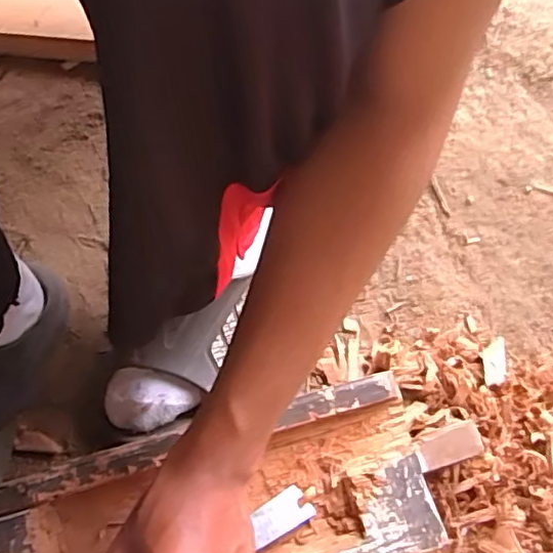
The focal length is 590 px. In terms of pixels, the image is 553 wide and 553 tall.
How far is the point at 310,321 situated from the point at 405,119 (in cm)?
12.2

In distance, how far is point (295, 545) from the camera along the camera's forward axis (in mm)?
425

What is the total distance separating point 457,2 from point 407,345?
1.118 ft

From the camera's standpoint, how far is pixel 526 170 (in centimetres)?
62.9

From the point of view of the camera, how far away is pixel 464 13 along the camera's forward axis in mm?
263

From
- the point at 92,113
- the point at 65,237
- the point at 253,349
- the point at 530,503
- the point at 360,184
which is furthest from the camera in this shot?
the point at 92,113

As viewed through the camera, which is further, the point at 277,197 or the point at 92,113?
the point at 92,113

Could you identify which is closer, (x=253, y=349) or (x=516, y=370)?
(x=253, y=349)

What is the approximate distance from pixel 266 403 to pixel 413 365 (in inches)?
8.41

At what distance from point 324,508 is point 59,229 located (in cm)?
36.9

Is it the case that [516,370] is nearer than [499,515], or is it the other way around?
[499,515]

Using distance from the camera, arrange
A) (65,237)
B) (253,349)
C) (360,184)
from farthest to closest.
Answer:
(65,237)
(253,349)
(360,184)

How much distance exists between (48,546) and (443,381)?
34.0 centimetres

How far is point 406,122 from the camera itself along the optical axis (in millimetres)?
294

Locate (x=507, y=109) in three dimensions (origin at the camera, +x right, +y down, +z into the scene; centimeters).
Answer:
(25.4, -18.4, 66.1)

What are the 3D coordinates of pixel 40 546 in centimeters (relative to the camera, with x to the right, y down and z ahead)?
(-16.4, 18.8, 40.2)

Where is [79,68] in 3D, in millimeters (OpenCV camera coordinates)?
(-218, -230, 659)

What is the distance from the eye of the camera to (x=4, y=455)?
0.43 m

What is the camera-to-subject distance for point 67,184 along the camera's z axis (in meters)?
0.61

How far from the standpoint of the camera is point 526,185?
0.62m

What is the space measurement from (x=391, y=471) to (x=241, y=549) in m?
0.13

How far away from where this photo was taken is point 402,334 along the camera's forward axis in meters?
0.55

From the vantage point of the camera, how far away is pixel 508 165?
2.060 feet
